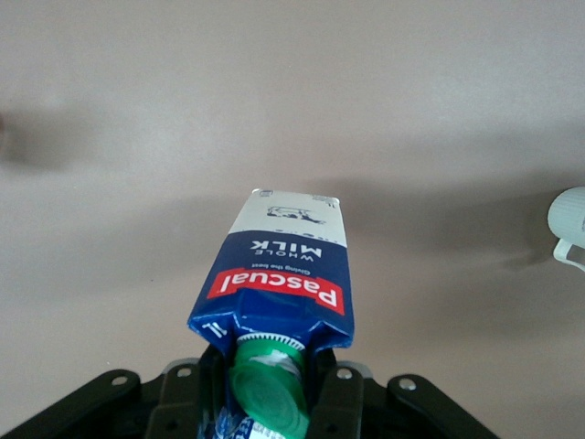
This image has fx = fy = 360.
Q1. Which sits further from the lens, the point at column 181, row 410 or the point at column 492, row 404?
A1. the point at column 492, row 404

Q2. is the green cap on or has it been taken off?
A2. the green cap is on.

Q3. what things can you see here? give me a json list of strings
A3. ["milk carton", "white cup with a handle", "black gripper", "pale smooth surface"]

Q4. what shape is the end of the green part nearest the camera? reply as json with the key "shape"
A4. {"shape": "round"}

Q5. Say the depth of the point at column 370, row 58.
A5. 0.442 m

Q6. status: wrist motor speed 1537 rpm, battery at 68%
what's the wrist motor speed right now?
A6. the wrist motor speed is 1537 rpm.

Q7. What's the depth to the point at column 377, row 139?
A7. 0.463 m

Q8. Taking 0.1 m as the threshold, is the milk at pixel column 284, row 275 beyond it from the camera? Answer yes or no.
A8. yes

